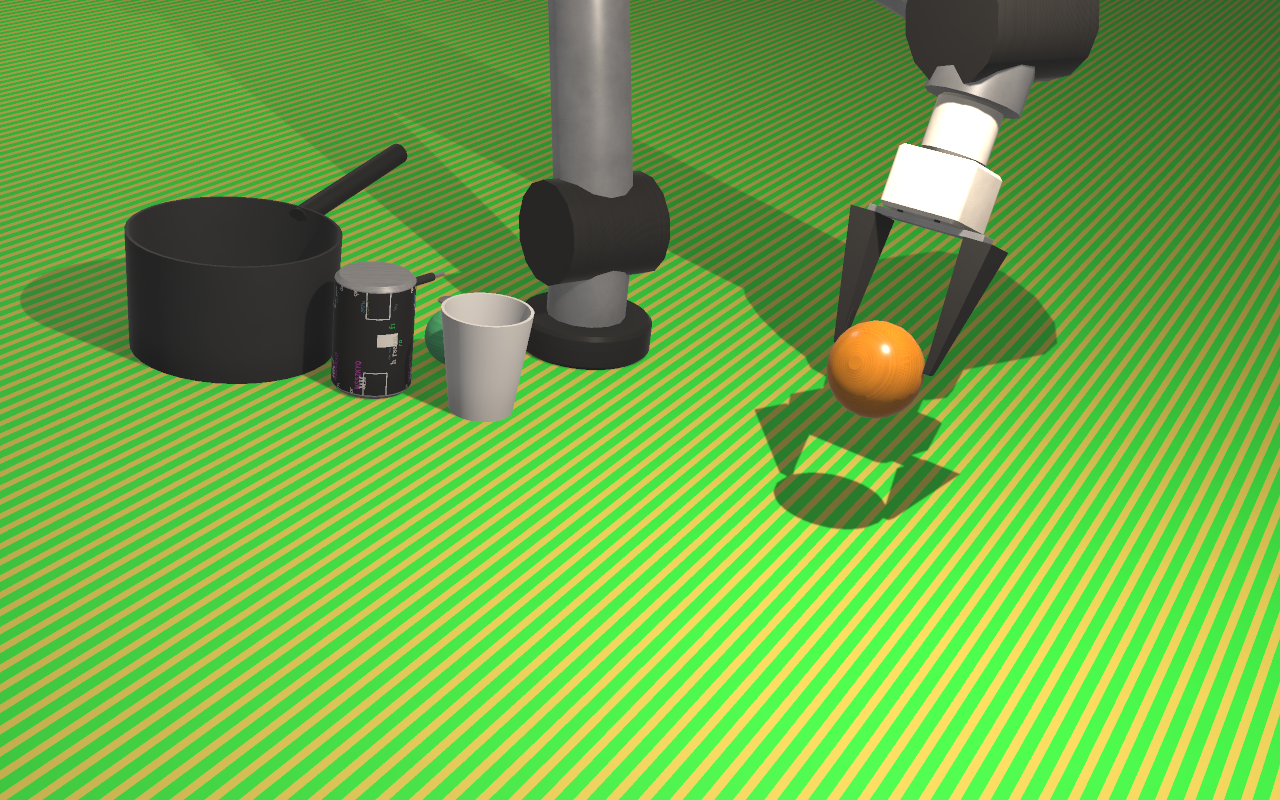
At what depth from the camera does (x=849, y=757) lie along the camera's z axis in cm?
118.2

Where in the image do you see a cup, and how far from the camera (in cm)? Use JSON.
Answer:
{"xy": [484, 353], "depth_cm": 156.4}

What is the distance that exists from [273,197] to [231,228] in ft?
1.21

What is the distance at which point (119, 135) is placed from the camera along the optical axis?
2.28 meters

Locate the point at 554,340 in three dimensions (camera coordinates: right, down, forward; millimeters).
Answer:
(-84, -58, 1726)

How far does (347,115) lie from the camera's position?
8.116 ft

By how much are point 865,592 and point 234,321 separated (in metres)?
0.62

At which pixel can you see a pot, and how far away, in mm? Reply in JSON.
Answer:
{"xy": [239, 302], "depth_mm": 1587}

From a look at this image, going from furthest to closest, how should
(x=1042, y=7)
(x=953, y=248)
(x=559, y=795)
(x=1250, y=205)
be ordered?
(x=1250, y=205) > (x=953, y=248) > (x=1042, y=7) > (x=559, y=795)

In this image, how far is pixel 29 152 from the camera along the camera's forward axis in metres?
2.18

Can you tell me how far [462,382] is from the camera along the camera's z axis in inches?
62.39

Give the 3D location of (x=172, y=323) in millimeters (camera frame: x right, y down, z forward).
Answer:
(-424, -69, 1601)

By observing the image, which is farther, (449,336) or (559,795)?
(449,336)

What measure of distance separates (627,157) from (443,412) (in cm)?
31.3

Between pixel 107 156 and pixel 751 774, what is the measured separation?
1386 millimetres

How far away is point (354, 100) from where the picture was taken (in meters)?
2.55

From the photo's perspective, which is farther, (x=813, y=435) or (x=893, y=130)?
(x=893, y=130)

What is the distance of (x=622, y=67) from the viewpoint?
1682mm

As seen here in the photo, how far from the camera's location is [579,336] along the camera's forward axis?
172.2cm
